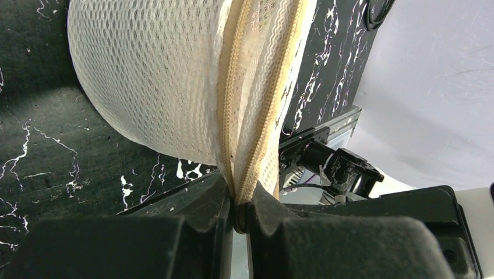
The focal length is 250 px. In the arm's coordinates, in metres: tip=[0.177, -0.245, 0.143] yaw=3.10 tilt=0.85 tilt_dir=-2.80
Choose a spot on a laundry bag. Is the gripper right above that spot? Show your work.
Laundry bag: at (157, 81)
Where the gripper would land: (212, 155)
Error right in the image ≈ -0.012 m
Error up in the image ≈ 0.046 m
Image right, in the arm's axes = (cos(yaw), sin(yaw)) = (cos(3.10), sin(3.10)) = (-0.999, 0.042)
Image up, in the arm's axes = (-sin(yaw), cos(yaw)) = (-0.042, -0.999)
Move = error right × image right + error up × image up = -0.012 × (-0.999, 0.042) + 0.046 × (-0.042, -0.999) = (0.010, -0.046) m
New position = tip + move = (0.177, -0.245) + (0.010, -0.046) = (0.187, -0.291) m
Distance to move = √(0.010² + (-0.046)²) = 0.047 m
Lined up (within 0.02 m)? 0.047 ≥ 0.02, so no
